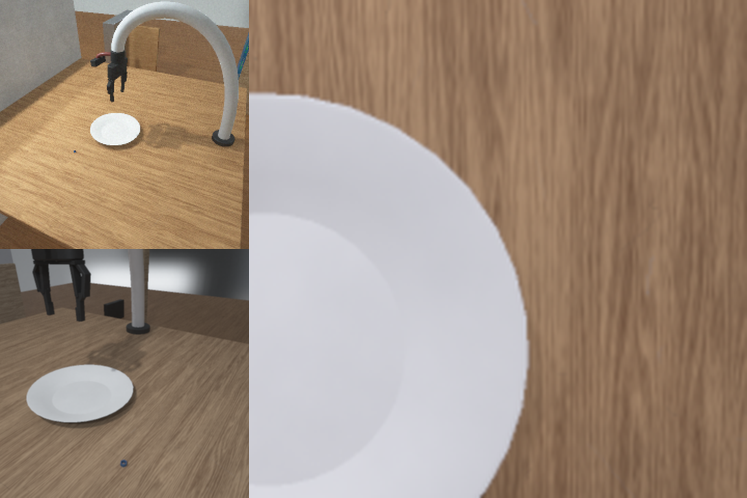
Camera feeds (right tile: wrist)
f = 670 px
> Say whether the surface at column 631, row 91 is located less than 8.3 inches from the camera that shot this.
nope
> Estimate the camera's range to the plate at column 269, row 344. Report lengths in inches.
I'd say 11.1 inches.
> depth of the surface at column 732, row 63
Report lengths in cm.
Approximately 33.6 centimetres.
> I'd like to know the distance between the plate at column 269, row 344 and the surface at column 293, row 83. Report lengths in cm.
They're about 11.4 centimetres apart.
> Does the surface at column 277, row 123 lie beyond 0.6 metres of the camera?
nope
